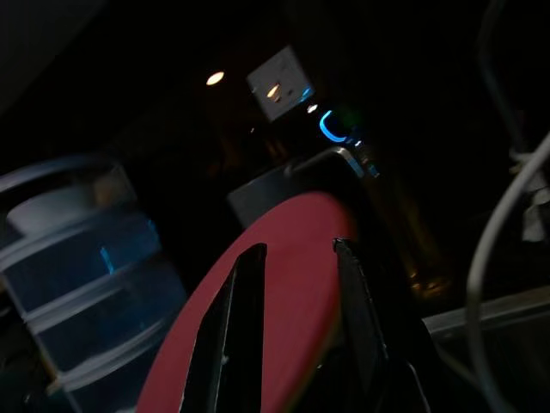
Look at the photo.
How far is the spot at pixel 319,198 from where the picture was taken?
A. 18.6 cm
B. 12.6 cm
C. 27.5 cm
C.
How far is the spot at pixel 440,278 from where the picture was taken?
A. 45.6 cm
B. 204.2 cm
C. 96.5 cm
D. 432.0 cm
A.
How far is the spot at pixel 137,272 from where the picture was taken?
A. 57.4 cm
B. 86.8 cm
A.
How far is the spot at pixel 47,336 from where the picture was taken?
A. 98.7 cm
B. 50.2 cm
B.
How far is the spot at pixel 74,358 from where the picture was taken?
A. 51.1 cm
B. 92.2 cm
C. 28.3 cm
A.
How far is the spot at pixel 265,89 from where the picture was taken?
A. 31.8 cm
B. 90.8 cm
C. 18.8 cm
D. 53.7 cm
D.
